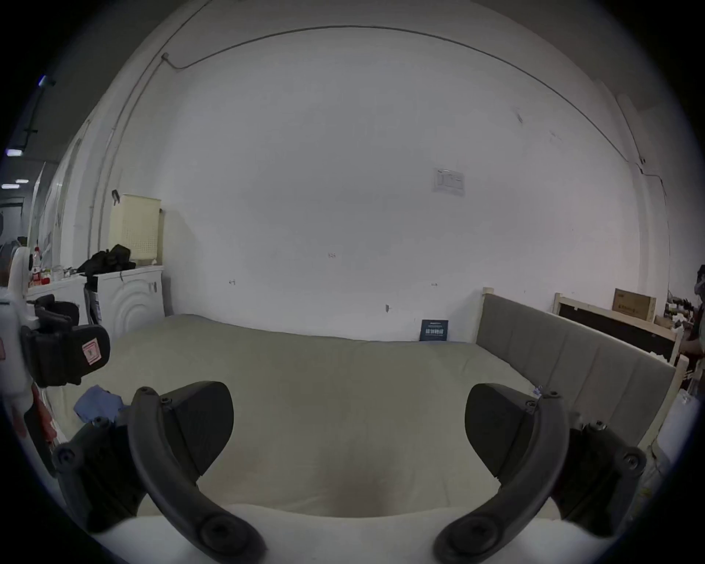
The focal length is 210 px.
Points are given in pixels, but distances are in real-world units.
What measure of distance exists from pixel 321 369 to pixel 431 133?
4.820ft

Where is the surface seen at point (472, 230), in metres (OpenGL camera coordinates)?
(0.736, 0.321, -1.120)

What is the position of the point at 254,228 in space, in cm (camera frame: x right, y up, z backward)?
(-58.6, 32.6, -114.0)

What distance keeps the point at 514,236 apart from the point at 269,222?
5.193 ft

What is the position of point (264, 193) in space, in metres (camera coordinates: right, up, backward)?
(-0.525, 0.534, -1.114)

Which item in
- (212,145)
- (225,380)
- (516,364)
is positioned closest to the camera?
(225,380)

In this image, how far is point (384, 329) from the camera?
47.12 inches

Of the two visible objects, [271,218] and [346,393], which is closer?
[346,393]

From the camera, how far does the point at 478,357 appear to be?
0.887 metres

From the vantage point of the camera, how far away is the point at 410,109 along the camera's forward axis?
102.9 centimetres

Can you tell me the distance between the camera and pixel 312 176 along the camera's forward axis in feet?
3.612

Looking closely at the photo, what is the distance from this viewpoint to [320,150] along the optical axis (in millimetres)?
1079

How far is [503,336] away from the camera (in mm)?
834

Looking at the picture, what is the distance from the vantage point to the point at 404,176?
1094mm

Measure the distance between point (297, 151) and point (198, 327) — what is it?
1.206m

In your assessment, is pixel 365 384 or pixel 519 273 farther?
pixel 519 273

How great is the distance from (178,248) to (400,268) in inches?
60.83

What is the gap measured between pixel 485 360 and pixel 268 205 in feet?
4.722

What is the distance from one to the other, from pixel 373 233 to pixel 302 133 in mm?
781

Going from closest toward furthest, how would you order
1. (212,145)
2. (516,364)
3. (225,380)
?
(225,380) → (516,364) → (212,145)

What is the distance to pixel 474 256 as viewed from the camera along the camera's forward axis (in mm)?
1138

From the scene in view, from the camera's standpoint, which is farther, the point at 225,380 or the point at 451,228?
the point at 451,228

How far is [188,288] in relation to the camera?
1196 millimetres
